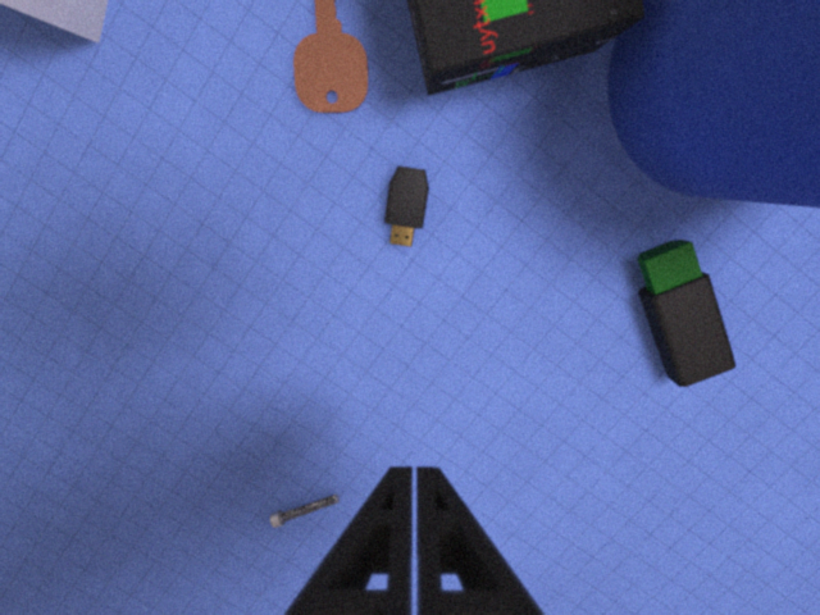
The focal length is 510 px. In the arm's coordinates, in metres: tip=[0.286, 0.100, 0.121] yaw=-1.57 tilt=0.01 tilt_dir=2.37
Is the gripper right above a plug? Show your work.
Plug: at (406, 204)
Spot straight below the gripper: (416, 338)
Error right in the image ≈ -0.003 m
Error up in the image ≈ 0.051 m
Image right, in the arm's axes = (cos(yaw), sin(yaw)) = (cos(-1.57), sin(-1.57)) = (0.001, -1.000)
Image up, in the arm's axes = (-sin(yaw), cos(yaw)) = (1.000, 0.001)
Move = error right * image right + error up * image up = -0.003 * (0.001, -1.000) + 0.051 * (1.000, 0.001) = (0.051, 0.003) m
New position = tip + move = (0.286, 0.100) + (0.051, 0.003) = (0.337, 0.103) m
Distance to move = sqrt(0.051^2 + 0.003^2) = 0.051 m
Lined up (within 0.02 m)? 0.051 >= 0.02, so no
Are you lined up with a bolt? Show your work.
Bolt: at (303, 510)
Spot straight below the gripper: (416, 338)
Error right in the image ≈ -0.046 m
Error up in the image ≈ -0.072 m
Image right, in the arm's axes = (cos(yaw), sin(yaw)) = (cos(-1.57), sin(-1.57)) = (0.001, -1.000)
Image up, in the arm's axes = (-sin(yaw), cos(yaw)) = (1.000, 0.001)
Move = error right * image right + error up * image up = -0.046 * (0.001, -1.000) + (-0.072) * (1.000, 0.001) = (-0.072, 0.046) m
New position = tip + move = (0.286, 0.100) + (-0.072, 0.046) = (0.214, 0.146) m
Distance to move = sqrt((-0.072)^2 + 0.046^2) = 0.085 m
Lined up (within 0.02 m)? 0.085 >= 0.02, so no
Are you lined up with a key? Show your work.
Key: at (331, 65)
Spot straight below the gripper: (416, 338)
Error right in the image ≈ -0.028 m
Error up in the image ≈ 0.096 m
Image right, in the arm's axes = (cos(yaw), sin(yaw)) = (cos(-1.57), sin(-1.57)) = (0.001, -1.000)
Image up, in the arm's axes = (-sin(yaw), cos(yaw)) = (1.000, 0.001)
Move = error right * image right + error up * image up = -0.028 * (0.001, -1.000) + 0.096 * (1.000, 0.001) = (0.096, 0.028) m
New position = tip + move = (0.286, 0.100) + (0.096, 0.028) = (0.382, 0.128) m
Distance to move = sqrt(0.096^2 + 0.028^2) = 0.100 m
Lined up (within 0.02 m)? 0.100 >= 0.02, so no
